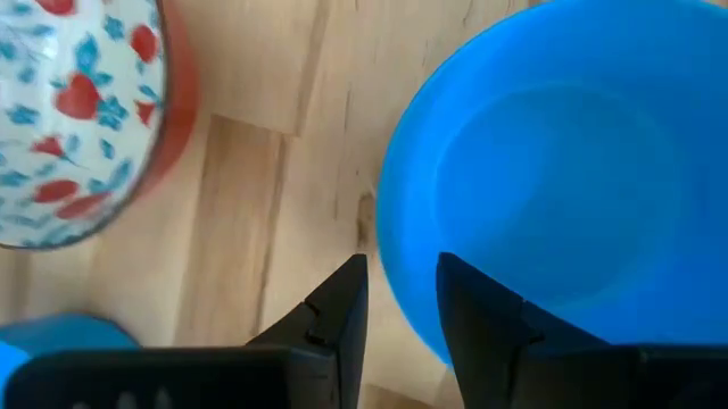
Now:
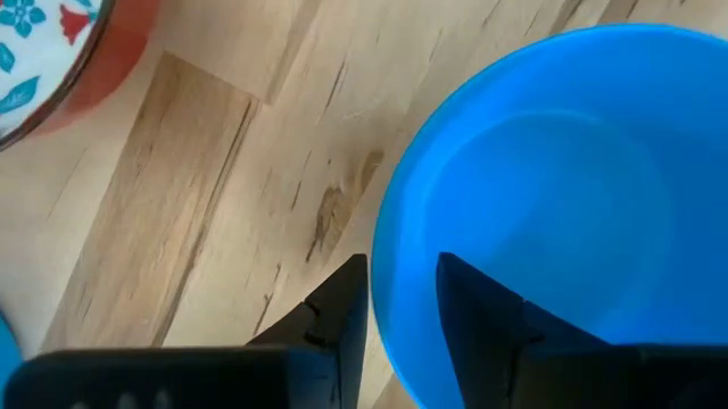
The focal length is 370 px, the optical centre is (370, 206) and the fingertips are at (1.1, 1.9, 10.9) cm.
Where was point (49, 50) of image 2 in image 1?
[134, 137]
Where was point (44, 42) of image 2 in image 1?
[130, 132]
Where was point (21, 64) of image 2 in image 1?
[118, 152]
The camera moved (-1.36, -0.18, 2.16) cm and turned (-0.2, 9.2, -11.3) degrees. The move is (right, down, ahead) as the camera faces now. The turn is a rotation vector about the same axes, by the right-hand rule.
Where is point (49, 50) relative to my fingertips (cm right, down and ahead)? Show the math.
Same point in image 1: (134, 137)
Lens distortion: small
Corrected for the turn = (134, 137) rotated by (0.2, -9.2, 11.3) degrees = (62, 70)
Disparity in y = 70 − 50 = 20 px
Pixels from centre = 70 − 206 = -136 px
Depth = (focal length × move down − pixels from centre × move ahead) ÷ disparity = (370 × (-0.18) − (-136) × 2.16) ÷ 20 = (-66.6 − (-293.76)) ÷ 20 = 227.16 ÷ 20 = 11.4 cm
Right of the camera = (x − centre x) × depth ÷ focal length = (49 − 370) × 11.4 ÷ 370 = -9.9 cm
Down from the camera = (y − centre y) × depth ÷ focal length = (50 − 206) × 11.4 ÷ 370 = -4.8 cm
From the fingertips = (right, down, depth) − fingertips = (-9.9, -4.8, 11.4) − (1.1, 1.9, 10.9) = (-11.0, -6.7, 0.5) cm
Between the fingers? no
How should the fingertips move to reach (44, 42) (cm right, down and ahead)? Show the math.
Same point in image 1: (130, 132)
Lens distortion: small
Corrected for the turn = (130, 132) rotated by (0.2, -9.2, 11.3) degrees = (58, 63)
Disparity in y = 63 − 42 = 21 px
Pixels from centre = 63 − 206 = -143 px
Depth = (focal length × move down − pixels from centre × move ahead) ÷ disparity = (370 × (-0.18) − (-143) × 2.16) ÷ 21 = (-66.6 − (-308.88)) ÷ 21 = 242.28 ÷ 21 = 11.5 cm
Right of the camera ≈ -10.3 cm
Down from the camera ≈ -5.1 cm
From the fingertips = (right, down, depth) − fingertips = (-10.3, -5.1, 11.5) − (1.1, 1.9, 10.9) = (-11.4, -7.0, 0.6) cm
Between the fingers? no
